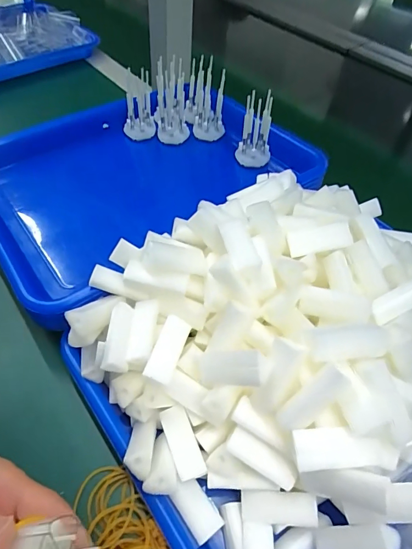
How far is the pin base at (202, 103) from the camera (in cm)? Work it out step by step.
Endpoints: (202, 54), (201, 140)
Actual size: about 10.6 cm
Size in the image = sqrt((202 - 201)^2 + (140 - 54)^2) = 86 px
Focal length: about 390 px
Distance = focal length * actual size / size in the image = 390 * 10.6 / 86 = 48.1 cm
